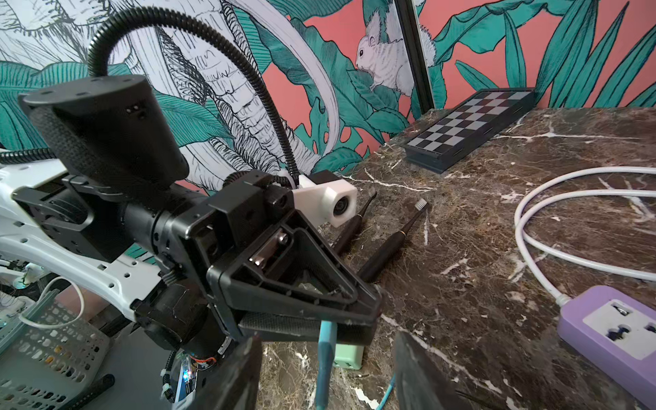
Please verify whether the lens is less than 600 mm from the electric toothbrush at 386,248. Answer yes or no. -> yes
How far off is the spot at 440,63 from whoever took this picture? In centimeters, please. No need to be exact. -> 64 cm
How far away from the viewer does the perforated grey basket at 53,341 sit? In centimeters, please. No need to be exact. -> 46 cm
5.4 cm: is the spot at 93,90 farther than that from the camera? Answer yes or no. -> yes
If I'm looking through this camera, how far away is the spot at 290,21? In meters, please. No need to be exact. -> 0.55 m
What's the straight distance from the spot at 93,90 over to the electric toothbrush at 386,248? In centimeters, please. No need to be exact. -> 34 cm
